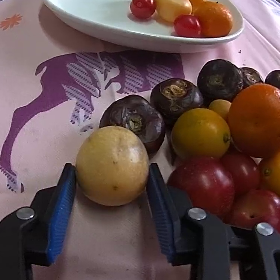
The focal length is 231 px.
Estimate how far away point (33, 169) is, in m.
0.137
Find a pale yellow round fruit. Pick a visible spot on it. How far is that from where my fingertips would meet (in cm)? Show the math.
Where the fingertips would meet: pixel (110, 174), depth ≈ 13.1 cm
Pale yellow round fruit: pixel (112, 166), depth ≈ 10.2 cm
Forward = object depth − fingertip depth = 10.2 − 13.1 = -2.9 cm
Right of the fingertips ≈ 0.1 cm
Down from the fingertips ≈ -1.1 cm
Distance = √(forward² + right² + down²) = √((-2.9)² + 0.1² + (-1.1)²) = 3.1 cm
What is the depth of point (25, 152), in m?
0.144
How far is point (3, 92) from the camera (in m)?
0.177
